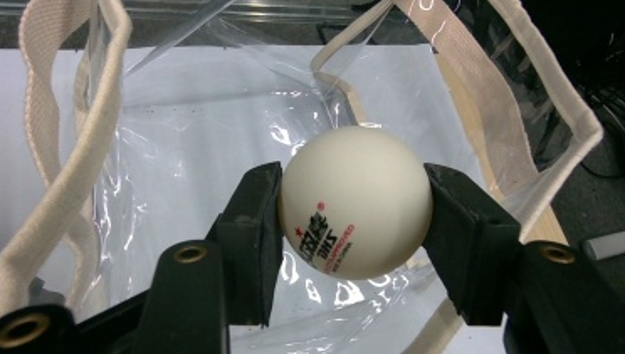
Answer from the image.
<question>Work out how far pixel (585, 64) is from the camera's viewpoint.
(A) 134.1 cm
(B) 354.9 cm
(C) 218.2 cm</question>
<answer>(A)</answer>
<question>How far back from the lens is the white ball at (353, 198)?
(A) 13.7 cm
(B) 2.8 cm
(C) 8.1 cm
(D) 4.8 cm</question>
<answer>(C)</answer>
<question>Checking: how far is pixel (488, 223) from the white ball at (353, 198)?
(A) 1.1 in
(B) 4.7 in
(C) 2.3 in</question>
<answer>(A)</answer>
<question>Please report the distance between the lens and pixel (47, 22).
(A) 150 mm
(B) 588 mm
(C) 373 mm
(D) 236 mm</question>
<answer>(A)</answer>
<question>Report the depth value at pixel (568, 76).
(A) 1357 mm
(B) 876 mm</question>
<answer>(A)</answer>
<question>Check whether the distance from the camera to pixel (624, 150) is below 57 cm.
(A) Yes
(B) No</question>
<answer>(B)</answer>
